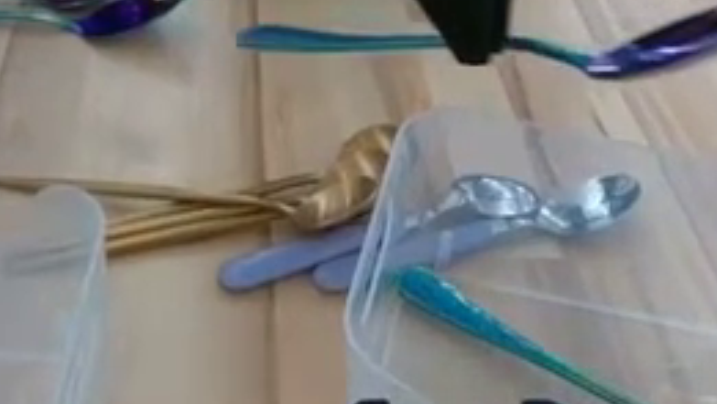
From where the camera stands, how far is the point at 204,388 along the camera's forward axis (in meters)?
0.341

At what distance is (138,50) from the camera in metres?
0.518

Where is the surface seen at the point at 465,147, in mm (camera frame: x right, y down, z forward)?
(57, -28, 470)

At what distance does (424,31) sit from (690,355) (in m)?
0.273

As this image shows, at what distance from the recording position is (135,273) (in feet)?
1.260

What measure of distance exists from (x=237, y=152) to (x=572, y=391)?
206 millimetres

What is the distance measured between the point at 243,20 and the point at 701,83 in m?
0.283

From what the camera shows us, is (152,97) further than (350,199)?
Yes

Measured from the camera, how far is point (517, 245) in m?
0.416

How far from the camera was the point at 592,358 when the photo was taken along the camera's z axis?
1.204 feet

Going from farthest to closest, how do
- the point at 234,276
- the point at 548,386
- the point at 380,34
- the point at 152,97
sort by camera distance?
the point at 380,34, the point at 152,97, the point at 234,276, the point at 548,386

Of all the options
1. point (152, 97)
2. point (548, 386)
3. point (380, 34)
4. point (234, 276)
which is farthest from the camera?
point (380, 34)

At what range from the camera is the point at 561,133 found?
49.0 centimetres

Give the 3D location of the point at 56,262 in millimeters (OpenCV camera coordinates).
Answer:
(-129, 27, 385)

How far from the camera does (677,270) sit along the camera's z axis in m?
0.413

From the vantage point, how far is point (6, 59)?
50.0 cm

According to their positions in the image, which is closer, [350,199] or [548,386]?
[548,386]

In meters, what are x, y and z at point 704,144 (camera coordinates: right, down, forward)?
(0.194, -0.032, 0.495)

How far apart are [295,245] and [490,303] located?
0.090m

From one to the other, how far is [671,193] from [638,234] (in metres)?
0.042

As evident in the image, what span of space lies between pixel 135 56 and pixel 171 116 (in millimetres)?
61

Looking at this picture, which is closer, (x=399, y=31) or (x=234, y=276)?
(x=234, y=276)

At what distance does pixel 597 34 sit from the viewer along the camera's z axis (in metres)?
0.578
